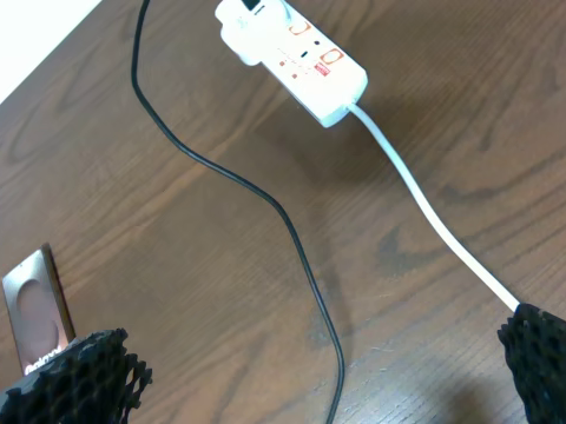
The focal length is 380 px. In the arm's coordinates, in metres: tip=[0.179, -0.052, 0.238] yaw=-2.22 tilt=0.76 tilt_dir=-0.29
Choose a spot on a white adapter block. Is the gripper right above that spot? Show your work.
White adapter block: at (269, 33)
Spot straight below the gripper: (395, 329)
Offset right in the image ≈ -0.102 m
Offset up in the image ≈ 0.283 m
Image right, in the arm's axes = (cos(yaw), sin(yaw)) = (cos(-2.22), sin(-2.22)) = (-0.605, -0.797)
Image up, in the arm's axes = (-sin(yaw), cos(yaw)) = (0.797, -0.605)
Move = offset right × image right + offset up × image up = -0.102 × (-0.605, -0.797) + 0.283 × (0.797, -0.605) = (0.287, -0.090) m
Target = tip + move = (0.179, -0.052) + (0.287, -0.090) = (0.466, -0.142) m
Length of the move = √(0.287² + (-0.090)²) = 0.301 m
Lined up (within 0.02 m)? 0.301 ≥ 0.02, so no
